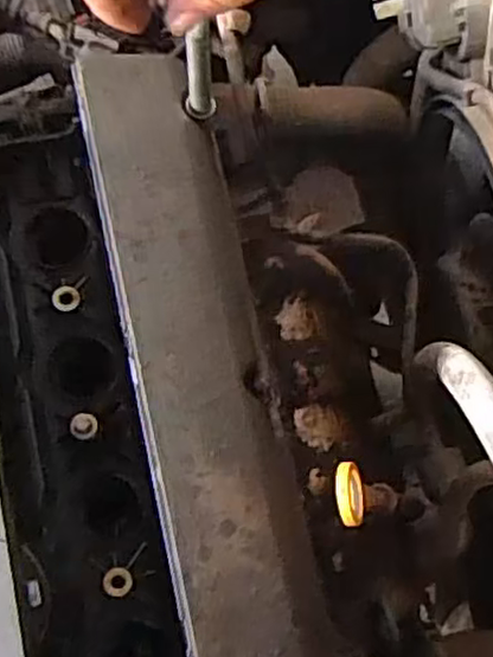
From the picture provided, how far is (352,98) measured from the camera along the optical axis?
0.650 m

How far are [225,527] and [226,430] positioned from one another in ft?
0.168

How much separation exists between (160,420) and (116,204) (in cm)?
12.2

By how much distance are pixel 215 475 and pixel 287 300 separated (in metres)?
0.235

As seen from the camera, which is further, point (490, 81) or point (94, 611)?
point (490, 81)

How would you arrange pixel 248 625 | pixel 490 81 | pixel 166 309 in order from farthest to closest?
pixel 490 81 → pixel 166 309 → pixel 248 625

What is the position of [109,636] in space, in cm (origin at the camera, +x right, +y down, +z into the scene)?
(-7.6, 17.1, 41.8)

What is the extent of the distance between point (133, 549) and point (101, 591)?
0.093 feet

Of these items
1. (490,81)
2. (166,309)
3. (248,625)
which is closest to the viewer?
(248,625)

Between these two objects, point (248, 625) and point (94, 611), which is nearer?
point (248, 625)

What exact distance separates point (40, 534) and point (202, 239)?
185mm

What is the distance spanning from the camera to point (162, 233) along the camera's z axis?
43.7 centimetres

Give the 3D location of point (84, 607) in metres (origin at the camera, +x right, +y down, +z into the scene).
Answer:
(-0.089, 0.156, 0.421)

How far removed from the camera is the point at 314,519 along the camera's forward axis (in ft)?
1.718

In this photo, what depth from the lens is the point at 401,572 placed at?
0.531 metres

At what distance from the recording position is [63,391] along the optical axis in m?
0.469

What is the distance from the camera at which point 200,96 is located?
46.4cm

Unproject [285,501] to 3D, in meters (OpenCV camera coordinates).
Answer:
(0.021, 0.096, 0.416)

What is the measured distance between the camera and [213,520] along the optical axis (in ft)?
1.257

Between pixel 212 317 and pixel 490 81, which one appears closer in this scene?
pixel 212 317

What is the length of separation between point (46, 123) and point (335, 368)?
255 millimetres

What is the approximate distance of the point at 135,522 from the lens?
442mm

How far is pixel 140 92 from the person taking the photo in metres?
0.466
